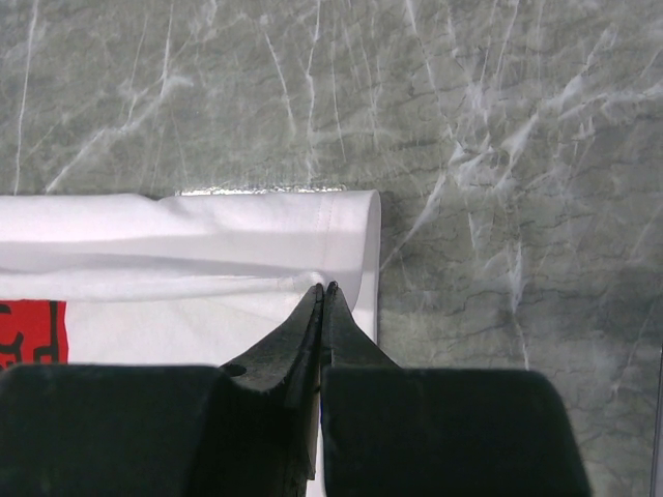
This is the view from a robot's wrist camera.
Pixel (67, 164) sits 0.271 m from the camera.
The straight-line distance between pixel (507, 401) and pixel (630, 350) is 0.183 m.
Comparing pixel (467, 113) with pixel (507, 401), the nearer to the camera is pixel (507, 401).
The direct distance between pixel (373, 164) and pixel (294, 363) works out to 0.142 m.
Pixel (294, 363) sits 0.079 m from the camera.
